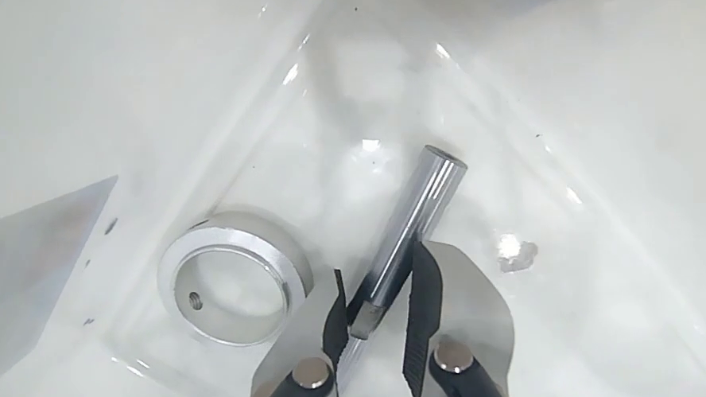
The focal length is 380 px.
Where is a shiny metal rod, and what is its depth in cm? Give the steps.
Position in the image: (417, 209)
Endpoints: (354, 339), (447, 153)
Size in pixels = √((447 - 354)² + (339 - 153)²) = 208 px
Physical size ≈ 7.8 cm
Distance = focal length × physical size / size in pixels = 380 × 7.8 / 208 = 14.2 cm
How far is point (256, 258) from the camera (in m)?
0.14
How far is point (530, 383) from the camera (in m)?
0.17
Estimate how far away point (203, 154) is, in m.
0.13
